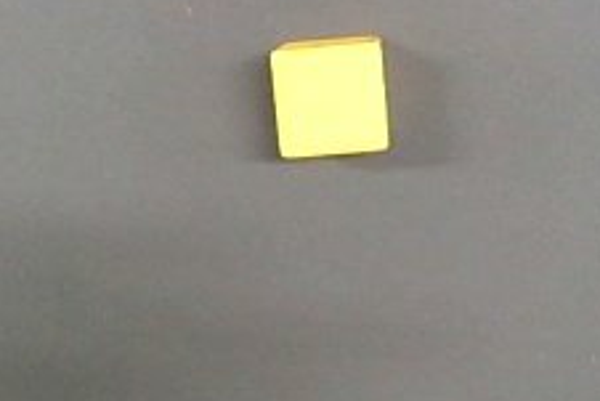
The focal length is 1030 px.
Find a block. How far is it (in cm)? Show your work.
Position in the image: (327, 83)
Endpoints: (325, 41), (335, 155)
Apparent size = sqrt((335 - 325)^2 + (155 - 41)^2) = 114 px
Actual size: about 5.2 cm
Depth = focal length * actual size / apparent size = 1030 * 5.2 / 114 = 47.0 cm
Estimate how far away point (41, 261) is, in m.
0.54
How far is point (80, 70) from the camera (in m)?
0.52
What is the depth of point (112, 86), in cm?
52.1
